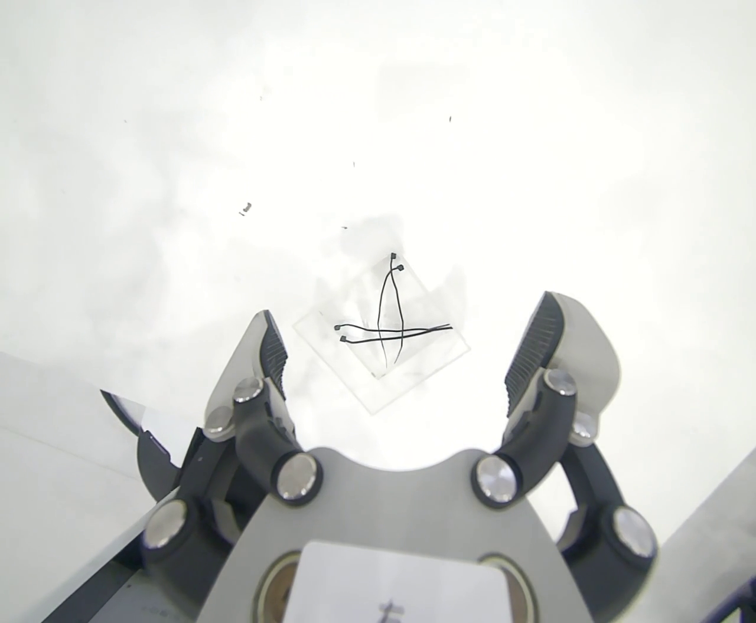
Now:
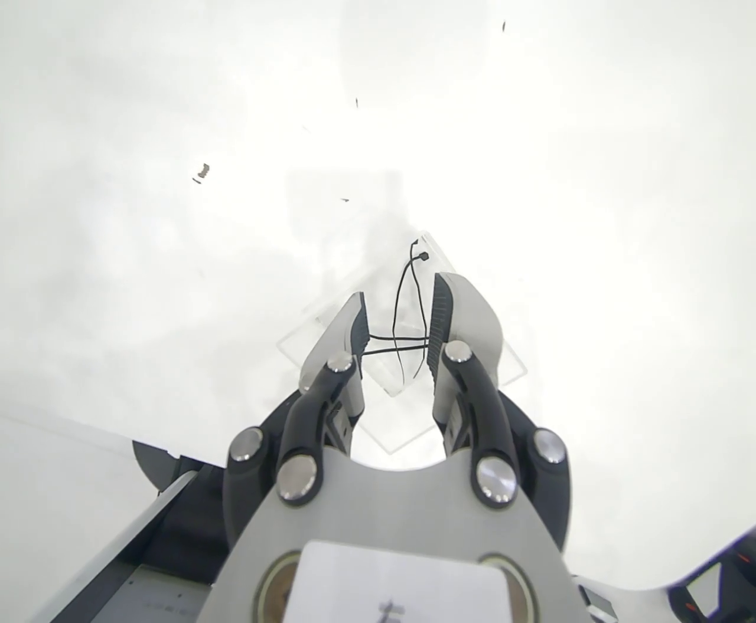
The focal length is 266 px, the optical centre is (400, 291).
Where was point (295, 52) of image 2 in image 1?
[314, 134]
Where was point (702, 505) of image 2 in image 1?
[649, 487]
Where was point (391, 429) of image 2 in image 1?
[377, 409]
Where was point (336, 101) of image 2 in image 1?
[339, 162]
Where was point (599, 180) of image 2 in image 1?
[522, 214]
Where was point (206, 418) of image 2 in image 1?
hidden
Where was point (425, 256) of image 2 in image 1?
[401, 267]
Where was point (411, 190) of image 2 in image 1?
[390, 220]
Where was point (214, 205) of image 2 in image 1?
[251, 229]
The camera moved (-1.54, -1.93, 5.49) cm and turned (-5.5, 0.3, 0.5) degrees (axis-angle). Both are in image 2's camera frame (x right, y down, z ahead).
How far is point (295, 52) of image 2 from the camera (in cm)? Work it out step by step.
Match in image 1: (314, 134)
Lens distortion: small
Corrected for the turn = (314, 134) rotated by (5.5, -0.3, -0.5) degrees = (305, 98)
Shift in y = 98 - 52 = 46 px
Pixels from centre = 98 - 291 = -193 px
Depth = (focal length × move down - pixels from centre × move ahead) / shift = (266 × (-1.93) - (-193) × 5.49) / 46 = (-513.38 - (-1059.57)) / 46 = 546.19 / 46 = 11.9 cm
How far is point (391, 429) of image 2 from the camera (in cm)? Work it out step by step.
Match in image 1: (377, 409)
Lens distortion: small
Corrected for the turn = (377, 409) rotated by (5.5, -0.3, -0.5) degrees = (377, 380)
Shift in y = 380 - 429 = -49 px
Pixels from centre = 380 - 291 = 89 px
Depth = (focal length × move down - pixels from centre × move ahead) / shift = (266 × (-1.93) - 89 × 5.49) / (-49) = (-513.38 - 488.61) / (-49) = -1001.99 / (-49) = 20.4 cm
